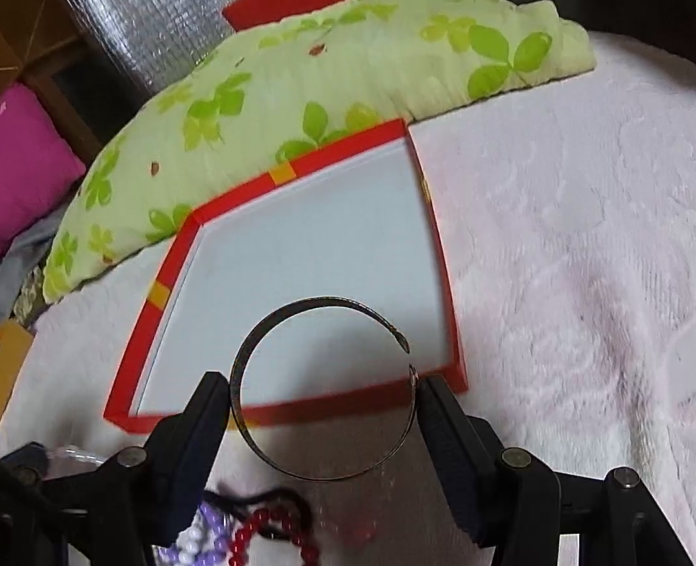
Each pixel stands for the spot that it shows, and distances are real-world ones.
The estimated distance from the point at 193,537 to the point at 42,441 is 29.7 cm.
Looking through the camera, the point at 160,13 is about 76.1 cm away.
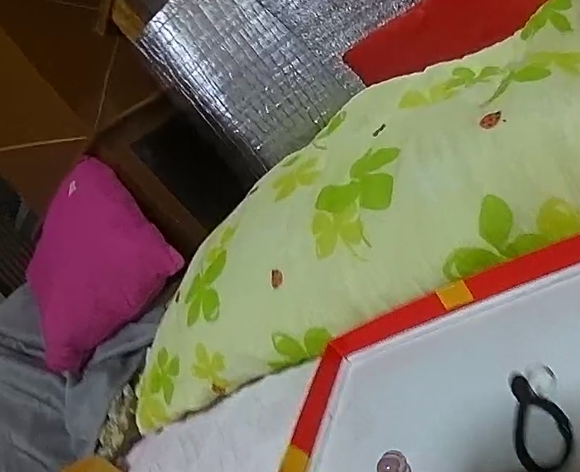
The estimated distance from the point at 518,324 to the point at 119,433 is 63.8 cm.
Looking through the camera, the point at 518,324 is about 29.0 cm away.
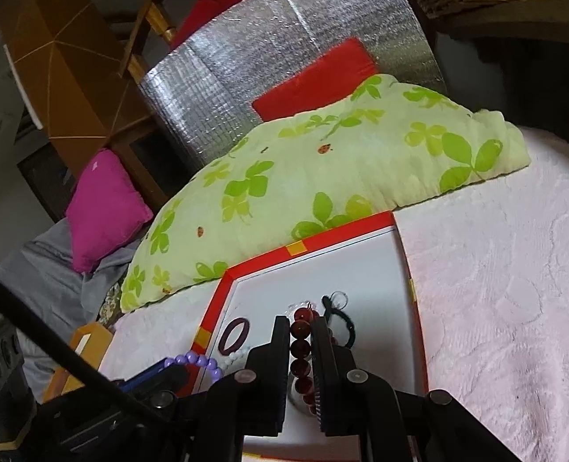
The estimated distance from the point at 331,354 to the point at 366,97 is 57.1 cm.
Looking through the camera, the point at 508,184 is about 27.0 cm away.
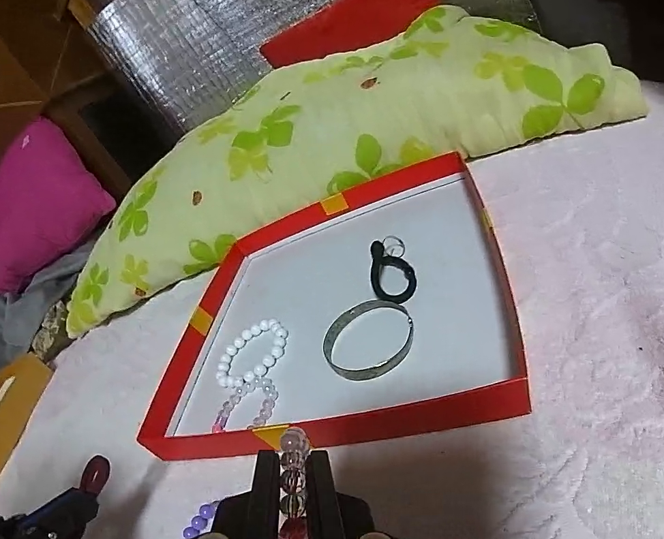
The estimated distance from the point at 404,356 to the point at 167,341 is 29.9 cm.
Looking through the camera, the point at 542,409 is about 18.3 cm away.
